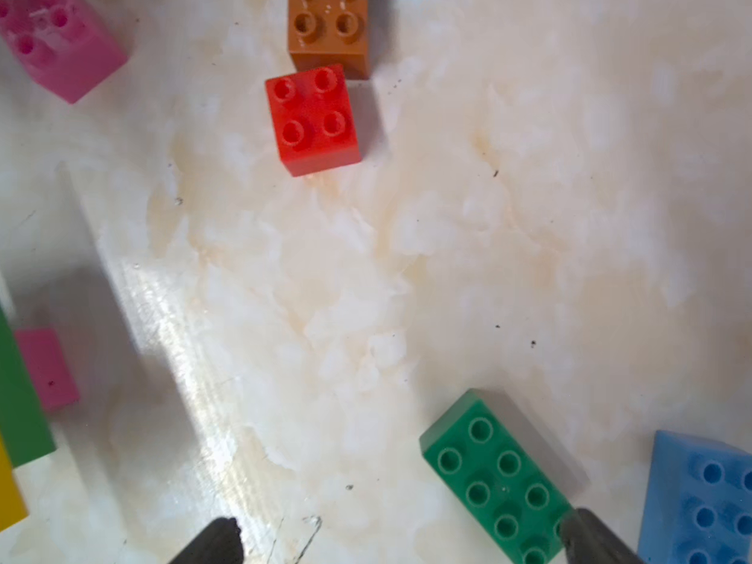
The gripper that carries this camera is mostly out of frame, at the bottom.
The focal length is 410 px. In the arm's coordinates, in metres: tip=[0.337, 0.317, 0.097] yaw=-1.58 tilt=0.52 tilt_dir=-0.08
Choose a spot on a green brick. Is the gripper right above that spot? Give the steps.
Green brick: pixel (471, 450)
Spot straight below the gripper: (399, 446)
Gap right in the image ≈ 0.028 m
Gap up in the image ≈ 0.003 m
Image right, in the arm's axes = (cos(yaw), sin(yaw)) = (cos(-1.58), sin(-1.58)) = (-0.009, -1.000)
Image up, in the arm's axes = (-sin(yaw), cos(yaw)) = (1.000, -0.009)
Move = gap right × image right + gap up × image up = 0.028 × (-0.009, -1.000) + 0.003 × (1.000, -0.009) = (0.003, -0.028) m
Goal = tip + move = (0.337, 0.317) + (0.003, -0.028) = (0.340, 0.289) m
Length of the move = √(0.003² + (-0.028)²) = 0.028 m
Lined up (within 0.02 m)? 0.028 ≥ 0.02, so no
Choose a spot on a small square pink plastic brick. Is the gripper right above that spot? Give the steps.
Small square pink plastic brick: pixel (52, 30)
Spot straight below the gripper: (399, 446)
Gap right in the image ≈ -0.136 m
Gap up in the image ≈ 0.154 m
Image right, in the arm's axes = (cos(yaw), sin(yaw)) = (cos(-1.58), sin(-1.58)) = (-0.009, -1.000)
Image up, in the arm's axes = (-sin(yaw), cos(yaw)) = (1.000, -0.009)
Move = gap right × image right + gap up × image up = -0.136 × (-0.009, -1.000) + 0.154 × (1.000, -0.009) = (0.155, 0.135) m
Goal = tip + move = (0.337, 0.317) + (0.155, 0.135) = (0.492, 0.452) m
Length of the move = √(0.155² + 0.135²) = 0.206 m
Lined up (within 0.02 m)? 0.206 ≥ 0.02, so no
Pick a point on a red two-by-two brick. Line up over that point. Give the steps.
Red two-by-two brick: pixel (310, 105)
Spot straight below the gripper: (399, 446)
Gap right in the image ≈ -0.037 m
Gap up in the image ≈ 0.131 m
Image right, in the arm's axes = (cos(yaw), sin(yaw)) = (cos(-1.58), sin(-1.58)) = (-0.009, -1.000)
Image up, in the arm's axes = (-sin(yaw), cos(yaw)) = (1.000, -0.009)
Move = gap right × image right + gap up × image up = -0.037 × (-0.009, -1.000) + 0.131 × (1.000, -0.009) = (0.131, 0.036) m
Goal = tip + move = (0.337, 0.317) + (0.131, 0.036) = (0.468, 0.353) m
Length of the move = √(0.131² + 0.036²) = 0.136 m
Lined up before moving (within 0.02 m)? 0.136 ≥ 0.02, so no
